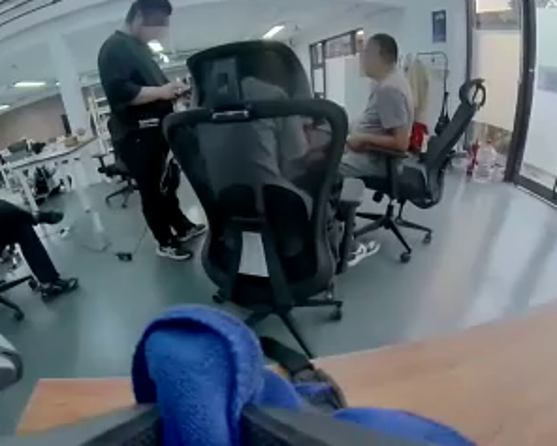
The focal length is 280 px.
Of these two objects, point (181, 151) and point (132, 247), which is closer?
point (181, 151)

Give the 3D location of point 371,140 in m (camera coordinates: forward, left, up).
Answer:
(1.661, -0.538, 0.472)

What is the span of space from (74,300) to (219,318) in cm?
193.9

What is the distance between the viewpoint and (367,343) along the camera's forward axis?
4.206ft

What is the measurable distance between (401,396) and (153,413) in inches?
11.87

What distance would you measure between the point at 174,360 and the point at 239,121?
26.38 inches

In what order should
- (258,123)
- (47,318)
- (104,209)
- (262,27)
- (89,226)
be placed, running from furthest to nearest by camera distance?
(262,27) > (104,209) > (89,226) > (47,318) > (258,123)

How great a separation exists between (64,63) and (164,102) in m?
3.419

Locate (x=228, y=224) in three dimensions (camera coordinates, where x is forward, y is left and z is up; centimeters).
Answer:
(93.0, 16.2, -0.4)

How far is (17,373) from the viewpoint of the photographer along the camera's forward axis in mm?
123

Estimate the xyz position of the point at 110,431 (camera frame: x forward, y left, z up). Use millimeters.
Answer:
(60, 47, -62)

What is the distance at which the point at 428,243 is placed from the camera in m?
2.106

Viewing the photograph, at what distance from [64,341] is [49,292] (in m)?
0.516

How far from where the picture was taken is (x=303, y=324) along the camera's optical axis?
136.0 cm

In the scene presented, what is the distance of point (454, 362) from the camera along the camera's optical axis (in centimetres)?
32.1

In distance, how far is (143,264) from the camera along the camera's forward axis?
73.90 inches

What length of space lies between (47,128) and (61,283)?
4.867 m

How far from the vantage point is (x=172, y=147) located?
0.826 meters

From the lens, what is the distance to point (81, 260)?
1.905 metres

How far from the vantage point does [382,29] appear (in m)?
4.635

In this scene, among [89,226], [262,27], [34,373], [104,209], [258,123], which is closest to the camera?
[258,123]

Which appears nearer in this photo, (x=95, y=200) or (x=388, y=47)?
(x=388, y=47)

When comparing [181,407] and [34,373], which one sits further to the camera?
[34,373]
